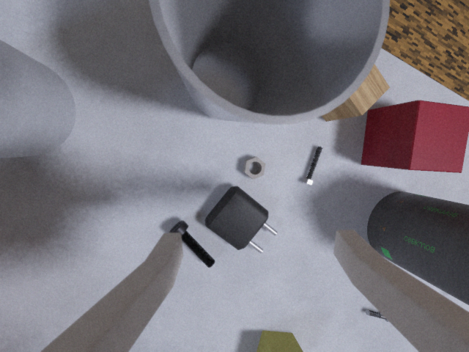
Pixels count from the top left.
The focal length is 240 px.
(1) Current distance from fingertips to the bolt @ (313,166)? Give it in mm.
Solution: 106 millimetres
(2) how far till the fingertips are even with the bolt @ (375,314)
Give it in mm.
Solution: 74 millimetres
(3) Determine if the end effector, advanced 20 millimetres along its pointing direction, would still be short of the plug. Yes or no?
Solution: yes
